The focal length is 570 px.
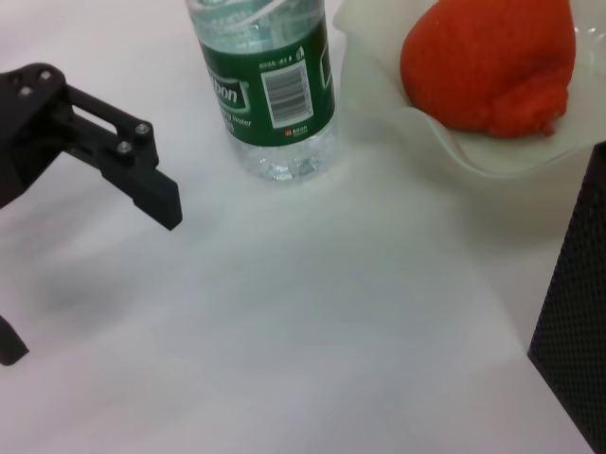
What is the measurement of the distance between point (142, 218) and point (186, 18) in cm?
20.7

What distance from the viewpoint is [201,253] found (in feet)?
0.935

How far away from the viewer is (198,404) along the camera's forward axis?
0.233 metres

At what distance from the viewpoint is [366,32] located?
0.304 meters

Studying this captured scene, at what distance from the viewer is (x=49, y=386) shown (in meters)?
0.247

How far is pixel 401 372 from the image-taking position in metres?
0.231

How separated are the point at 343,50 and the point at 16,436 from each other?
291 mm

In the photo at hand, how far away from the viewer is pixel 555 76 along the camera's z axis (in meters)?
0.292

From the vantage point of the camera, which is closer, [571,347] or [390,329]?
[571,347]

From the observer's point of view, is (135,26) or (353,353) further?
(135,26)

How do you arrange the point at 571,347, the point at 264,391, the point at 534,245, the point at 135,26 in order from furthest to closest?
the point at 135,26 > the point at 534,245 > the point at 264,391 > the point at 571,347

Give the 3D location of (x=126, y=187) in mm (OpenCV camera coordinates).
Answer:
(-70, -16, 220)

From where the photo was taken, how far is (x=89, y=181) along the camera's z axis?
0.332 m

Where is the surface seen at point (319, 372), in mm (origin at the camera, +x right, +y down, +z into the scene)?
(4, 59, 235)

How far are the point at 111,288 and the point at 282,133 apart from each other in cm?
11.2

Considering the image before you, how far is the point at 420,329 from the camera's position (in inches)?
9.53

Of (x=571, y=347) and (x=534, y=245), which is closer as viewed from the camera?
(x=571, y=347)

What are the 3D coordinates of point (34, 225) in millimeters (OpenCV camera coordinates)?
(-149, -2, 313)

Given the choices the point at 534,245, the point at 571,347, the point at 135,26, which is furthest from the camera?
the point at 135,26

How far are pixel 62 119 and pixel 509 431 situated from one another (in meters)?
0.201

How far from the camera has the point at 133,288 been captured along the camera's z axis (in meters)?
0.276

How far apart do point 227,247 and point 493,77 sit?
155mm

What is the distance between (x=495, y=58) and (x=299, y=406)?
0.608 ft
